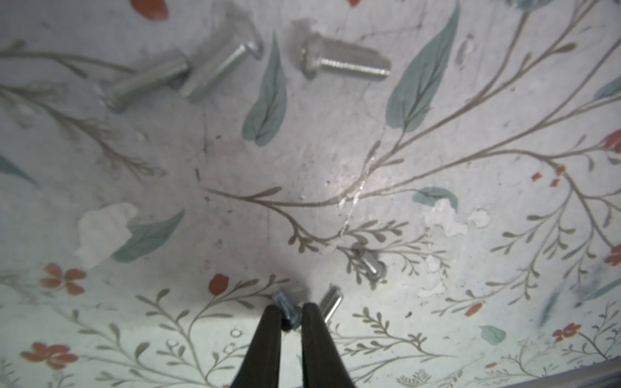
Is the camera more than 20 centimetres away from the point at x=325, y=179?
No.
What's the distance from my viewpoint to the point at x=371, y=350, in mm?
124
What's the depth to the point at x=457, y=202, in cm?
8.6
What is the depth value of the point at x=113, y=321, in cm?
9.3
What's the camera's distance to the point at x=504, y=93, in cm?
6.9
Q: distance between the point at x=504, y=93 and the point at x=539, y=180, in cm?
4.2
